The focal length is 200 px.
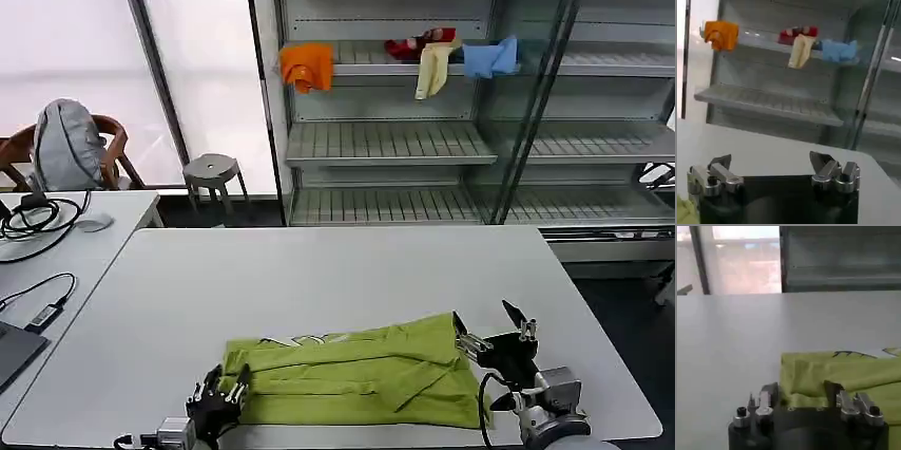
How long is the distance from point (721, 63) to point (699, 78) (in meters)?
0.249

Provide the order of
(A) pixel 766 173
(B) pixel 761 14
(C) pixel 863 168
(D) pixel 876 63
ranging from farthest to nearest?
1. (B) pixel 761 14
2. (D) pixel 876 63
3. (C) pixel 863 168
4. (A) pixel 766 173

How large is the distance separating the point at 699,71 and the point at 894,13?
1.326m

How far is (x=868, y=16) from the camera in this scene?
115.9 centimetres

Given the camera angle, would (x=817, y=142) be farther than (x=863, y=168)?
Yes

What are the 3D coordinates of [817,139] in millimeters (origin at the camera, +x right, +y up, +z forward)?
(218, -214, 1591)

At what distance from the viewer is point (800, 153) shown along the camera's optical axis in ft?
1.915

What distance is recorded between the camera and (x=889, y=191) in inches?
19.66

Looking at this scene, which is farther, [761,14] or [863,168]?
[761,14]

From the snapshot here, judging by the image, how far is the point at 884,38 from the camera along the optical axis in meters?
0.994

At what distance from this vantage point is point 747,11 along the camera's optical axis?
1383mm

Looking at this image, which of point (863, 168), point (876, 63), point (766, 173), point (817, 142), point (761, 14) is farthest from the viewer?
point (817, 142)

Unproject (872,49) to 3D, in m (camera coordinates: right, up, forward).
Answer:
(0.403, 0.306, 1.041)

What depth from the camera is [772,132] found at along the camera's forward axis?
1566mm

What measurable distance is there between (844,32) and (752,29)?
637mm

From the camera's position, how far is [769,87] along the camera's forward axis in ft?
4.965

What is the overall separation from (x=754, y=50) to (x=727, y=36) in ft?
1.257

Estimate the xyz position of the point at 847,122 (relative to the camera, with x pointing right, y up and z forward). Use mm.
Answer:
(340, -64, 1239)

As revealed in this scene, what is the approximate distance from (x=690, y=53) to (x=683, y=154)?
1.321 m

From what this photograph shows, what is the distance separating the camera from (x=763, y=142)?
602 millimetres

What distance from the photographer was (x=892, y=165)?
1.569m

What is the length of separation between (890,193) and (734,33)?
999 mm

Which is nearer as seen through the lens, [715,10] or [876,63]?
[876,63]
